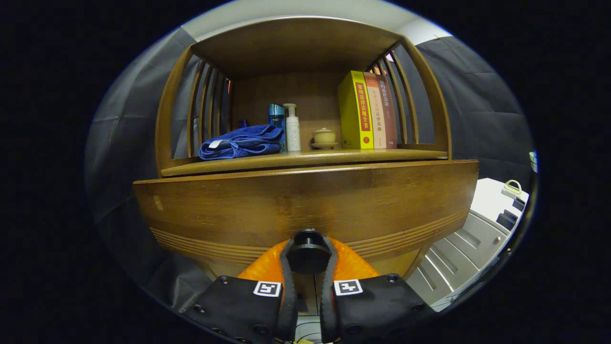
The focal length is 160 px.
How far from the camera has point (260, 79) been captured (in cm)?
47.8

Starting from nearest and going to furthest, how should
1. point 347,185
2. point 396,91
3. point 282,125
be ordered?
point 347,185, point 396,91, point 282,125

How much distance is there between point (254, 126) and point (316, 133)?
203 millimetres

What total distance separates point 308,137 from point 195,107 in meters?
0.388

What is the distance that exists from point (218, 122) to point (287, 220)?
45.6 centimetres

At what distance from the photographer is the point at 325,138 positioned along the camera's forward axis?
1.543 ft

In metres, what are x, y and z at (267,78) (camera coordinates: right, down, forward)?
(-0.167, -0.452, 0.478)

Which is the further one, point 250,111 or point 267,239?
point 250,111

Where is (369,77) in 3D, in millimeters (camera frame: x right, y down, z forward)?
(179, -344, 347)

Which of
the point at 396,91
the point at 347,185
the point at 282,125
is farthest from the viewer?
the point at 282,125

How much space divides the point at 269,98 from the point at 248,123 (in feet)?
0.457

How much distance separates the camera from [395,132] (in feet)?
1.271

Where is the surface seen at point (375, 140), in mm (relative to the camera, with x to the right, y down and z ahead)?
(182, -119, 390)

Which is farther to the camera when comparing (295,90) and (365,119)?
(295,90)

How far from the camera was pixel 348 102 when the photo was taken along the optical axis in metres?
0.419

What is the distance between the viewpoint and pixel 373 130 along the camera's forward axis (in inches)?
15.21

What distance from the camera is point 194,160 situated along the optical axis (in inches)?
11.64

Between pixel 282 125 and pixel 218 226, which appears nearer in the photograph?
pixel 218 226

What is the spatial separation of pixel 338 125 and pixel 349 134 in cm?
9.4

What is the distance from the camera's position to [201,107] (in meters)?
0.311

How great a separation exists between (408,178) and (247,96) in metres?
0.606

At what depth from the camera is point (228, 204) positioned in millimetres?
150

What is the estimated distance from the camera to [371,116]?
37.7 centimetres
